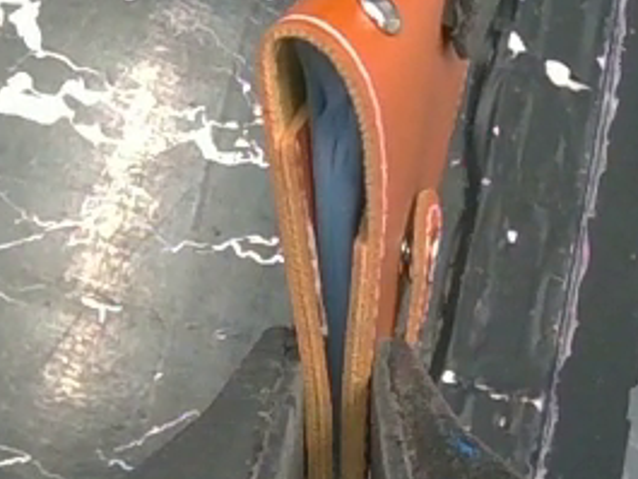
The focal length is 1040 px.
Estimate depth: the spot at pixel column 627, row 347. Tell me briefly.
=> 539mm, roughly.
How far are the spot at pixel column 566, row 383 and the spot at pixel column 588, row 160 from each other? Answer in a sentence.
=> The distance is about 116mm.
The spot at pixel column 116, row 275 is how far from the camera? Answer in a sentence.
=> I'd estimate 417mm.
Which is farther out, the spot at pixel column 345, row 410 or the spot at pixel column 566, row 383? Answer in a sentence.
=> The more distant is the spot at pixel column 566, row 383.
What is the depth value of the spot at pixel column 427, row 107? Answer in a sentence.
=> I'd say 147mm.
